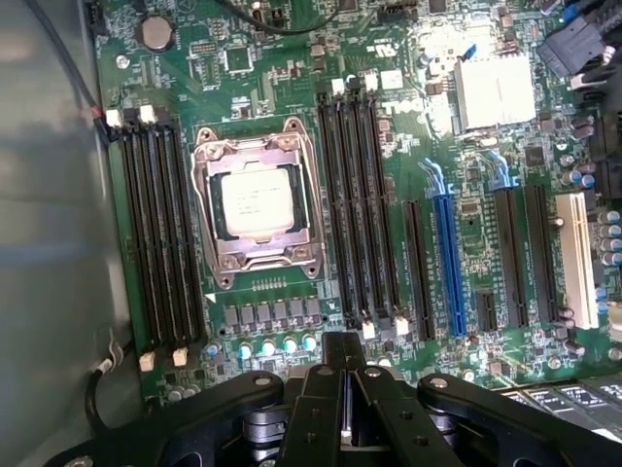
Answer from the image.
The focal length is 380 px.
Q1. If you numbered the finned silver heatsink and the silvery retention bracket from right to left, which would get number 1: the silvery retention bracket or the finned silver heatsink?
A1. the finned silver heatsink

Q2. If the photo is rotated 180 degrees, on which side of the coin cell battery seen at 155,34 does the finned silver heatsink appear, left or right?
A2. left

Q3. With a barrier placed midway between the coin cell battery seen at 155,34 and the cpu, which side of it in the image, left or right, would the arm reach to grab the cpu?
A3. right

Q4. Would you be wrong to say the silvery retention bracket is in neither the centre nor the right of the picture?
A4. no

